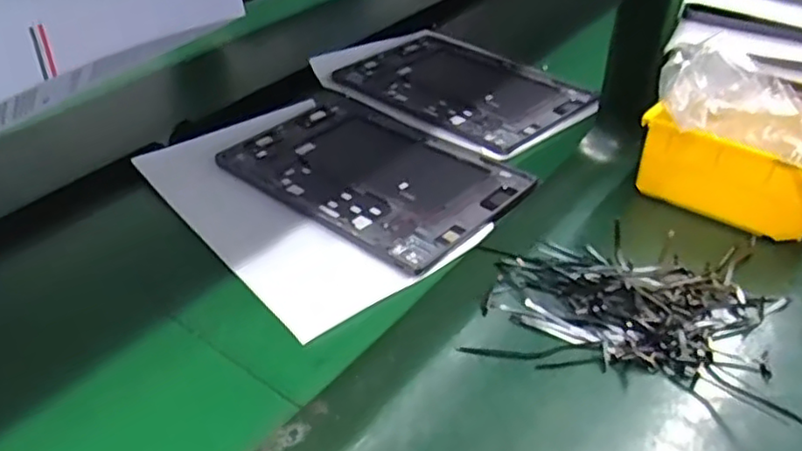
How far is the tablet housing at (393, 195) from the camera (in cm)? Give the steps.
Opposite edges: (215, 158), (534, 185)
True span: about 29.2 cm
Span in the image = sqrt((534 - 215)^2 + (185 - 158)^2) = 320 px
Focal length: about 660 px
Distance = focal length * true span / span in the image = 660 * 29.2 / 320 = 60.2 cm
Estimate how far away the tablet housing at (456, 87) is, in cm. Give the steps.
Opposite edges: (313, 59), (597, 102)
True span: about 32.2 cm
Span in the image = sqrt((597 - 313)^2 + (102 - 59)^2) = 287 px
Distance = focal length * true span / span in the image = 660 * 32.2 / 287 = 74.0 cm
